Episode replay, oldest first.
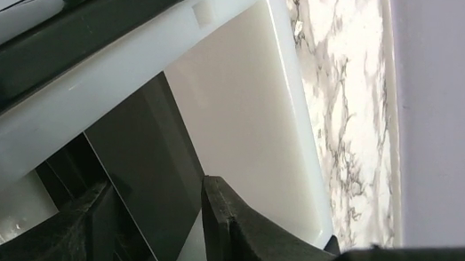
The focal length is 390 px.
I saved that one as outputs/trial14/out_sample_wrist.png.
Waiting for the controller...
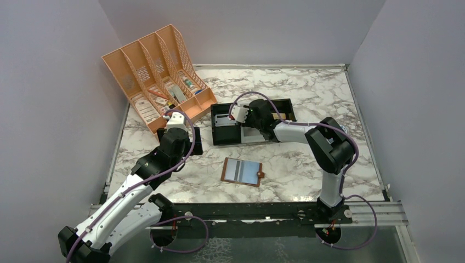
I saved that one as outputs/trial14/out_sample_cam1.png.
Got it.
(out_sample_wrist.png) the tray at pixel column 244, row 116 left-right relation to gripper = right
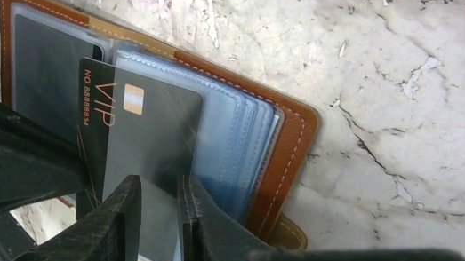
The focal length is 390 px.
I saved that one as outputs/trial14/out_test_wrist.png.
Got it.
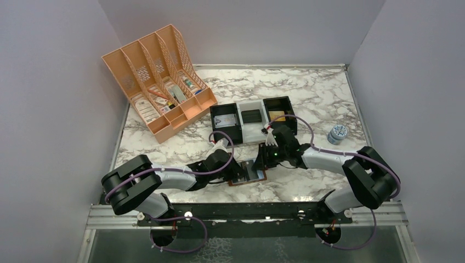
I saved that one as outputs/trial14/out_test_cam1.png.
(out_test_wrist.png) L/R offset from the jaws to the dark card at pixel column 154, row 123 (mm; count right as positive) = -2
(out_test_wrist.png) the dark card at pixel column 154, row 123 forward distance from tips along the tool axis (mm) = 18
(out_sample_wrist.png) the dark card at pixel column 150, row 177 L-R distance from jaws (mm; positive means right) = -5
